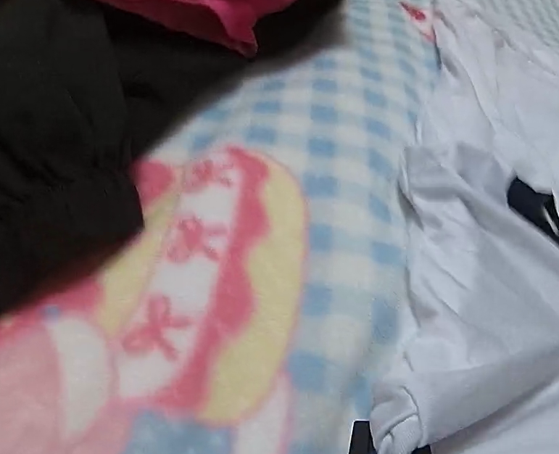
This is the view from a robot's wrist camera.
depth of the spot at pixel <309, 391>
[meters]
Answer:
0.130 meters.
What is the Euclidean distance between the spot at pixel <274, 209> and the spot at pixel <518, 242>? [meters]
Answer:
0.106 meters.
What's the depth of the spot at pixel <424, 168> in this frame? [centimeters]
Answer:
19.7 centimeters.
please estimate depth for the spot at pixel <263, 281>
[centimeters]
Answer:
15.3 centimeters.
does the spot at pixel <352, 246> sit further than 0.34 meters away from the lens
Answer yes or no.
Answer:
No.
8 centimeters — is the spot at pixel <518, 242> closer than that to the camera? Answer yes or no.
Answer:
No.
